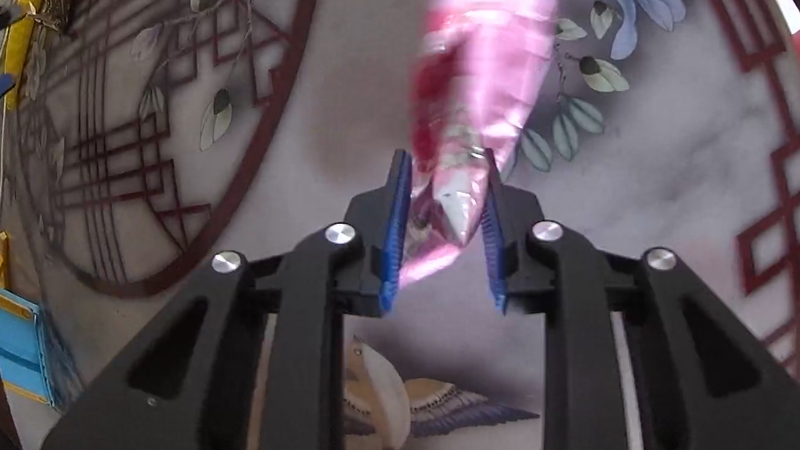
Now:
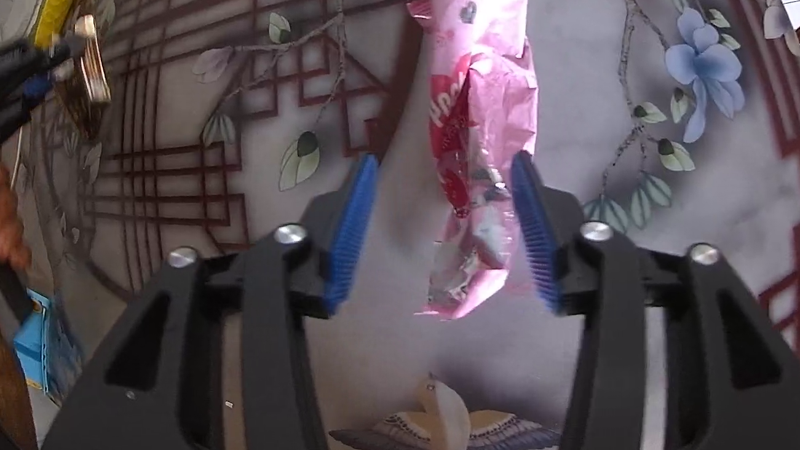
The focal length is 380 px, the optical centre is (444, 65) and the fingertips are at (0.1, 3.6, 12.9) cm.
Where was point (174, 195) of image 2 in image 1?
[121, 173]
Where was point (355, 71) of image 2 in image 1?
[260, 24]
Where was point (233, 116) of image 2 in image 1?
[162, 86]
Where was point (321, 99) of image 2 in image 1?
[232, 56]
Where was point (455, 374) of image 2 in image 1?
[381, 336]
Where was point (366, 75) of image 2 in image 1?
[269, 27]
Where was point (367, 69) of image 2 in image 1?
[270, 20]
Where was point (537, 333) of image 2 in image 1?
[469, 295]
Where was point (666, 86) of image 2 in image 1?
[584, 0]
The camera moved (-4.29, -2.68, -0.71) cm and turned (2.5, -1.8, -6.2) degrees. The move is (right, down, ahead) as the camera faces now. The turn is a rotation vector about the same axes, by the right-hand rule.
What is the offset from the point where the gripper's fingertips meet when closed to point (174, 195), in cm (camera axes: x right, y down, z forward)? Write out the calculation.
Same point in image 1: (121, 173)
Lens distortion: too large to triangulate
Depth by eye ≈ 18.3 cm
Right of the camera ≈ -16.9 cm
Down from the camera ≈ 8.2 cm
From the fingertips = (right, down, depth) - fingertips = (-16.9, 8.2, 18.3) - (0.1, 3.6, 12.9) = (-17.0, 4.6, 5.4) cm
Between the fingers? no
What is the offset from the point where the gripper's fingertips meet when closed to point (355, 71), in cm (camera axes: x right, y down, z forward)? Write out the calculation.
Same point in image 1: (260, 24)
Lens distortion: too large to triangulate
Depth by eye ≈ 19.6 cm
Right of the camera = (x - centre x) × depth / focal length = (355 - 444) × 19.6 / 380 = -4.6 cm
Down from the camera = (y - centre y) × depth / focal length = (71 - 65) × 19.6 / 380 = 0.3 cm
From the fingertips = (right, down, depth) - fingertips = (-4.6, 0.3, 19.6) - (0.1, 3.6, 12.9) = (-4.7, -3.3, 6.7) cm
Between the fingers? no
